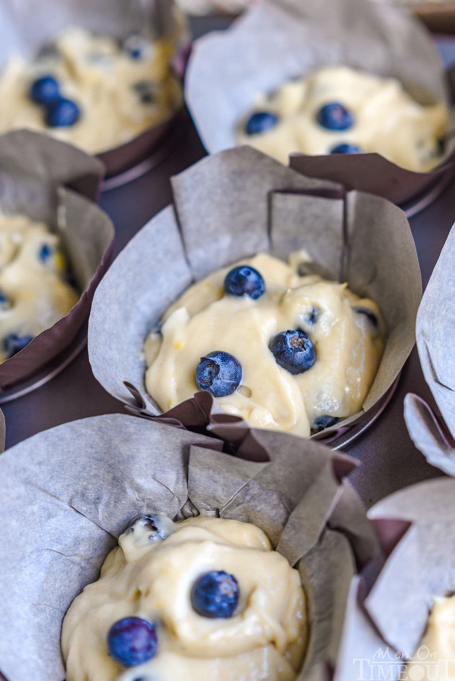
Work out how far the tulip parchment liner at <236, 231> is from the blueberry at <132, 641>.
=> about 123 millimetres
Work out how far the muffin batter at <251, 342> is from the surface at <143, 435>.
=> about 41 millimetres
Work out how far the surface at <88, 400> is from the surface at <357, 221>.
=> about 90 millimetres
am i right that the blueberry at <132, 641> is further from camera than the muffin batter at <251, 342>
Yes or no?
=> no
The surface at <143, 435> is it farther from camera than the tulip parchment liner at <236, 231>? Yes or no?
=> no
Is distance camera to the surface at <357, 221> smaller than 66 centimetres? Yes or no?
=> yes
